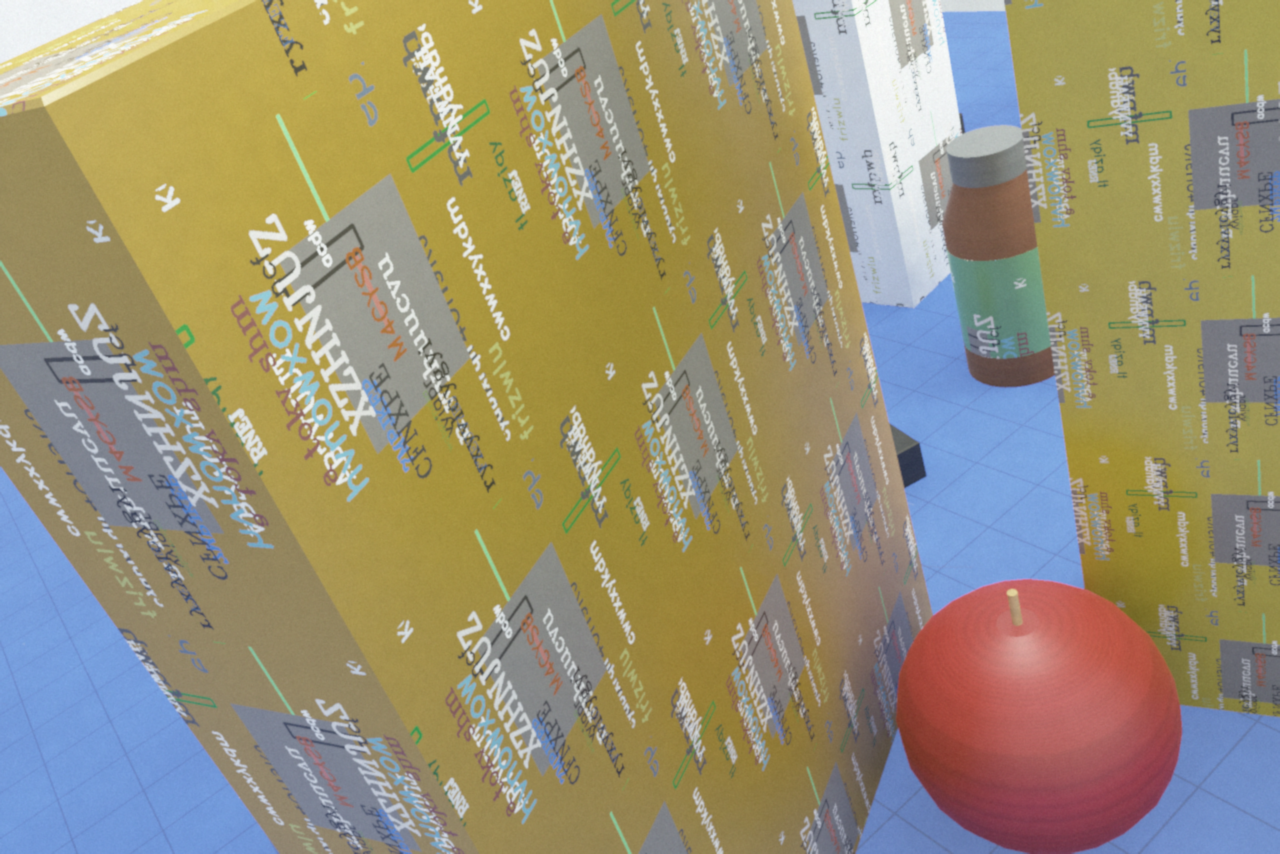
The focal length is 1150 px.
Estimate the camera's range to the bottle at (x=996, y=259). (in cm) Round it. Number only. 46
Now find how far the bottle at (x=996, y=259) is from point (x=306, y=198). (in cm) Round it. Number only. 37
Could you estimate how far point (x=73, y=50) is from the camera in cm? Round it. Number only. 15
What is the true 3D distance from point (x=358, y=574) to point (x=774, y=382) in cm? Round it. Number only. 14
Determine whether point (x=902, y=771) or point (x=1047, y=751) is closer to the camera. point (x=1047, y=751)
